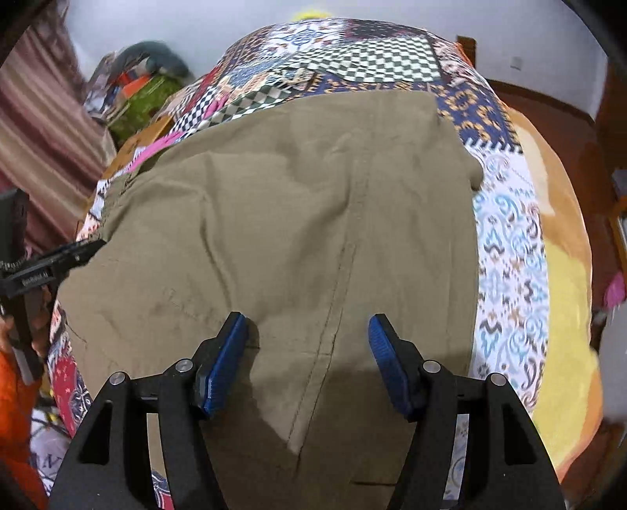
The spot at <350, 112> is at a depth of nineteen centimetres.
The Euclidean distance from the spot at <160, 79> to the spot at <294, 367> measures one hundred eighty-six centimetres.
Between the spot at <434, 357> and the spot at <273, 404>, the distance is eight centimetres.
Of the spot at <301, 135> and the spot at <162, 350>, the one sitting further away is the spot at <301, 135>.
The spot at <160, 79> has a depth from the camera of one hundred six centimetres.
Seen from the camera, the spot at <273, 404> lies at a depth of ten centimetres.
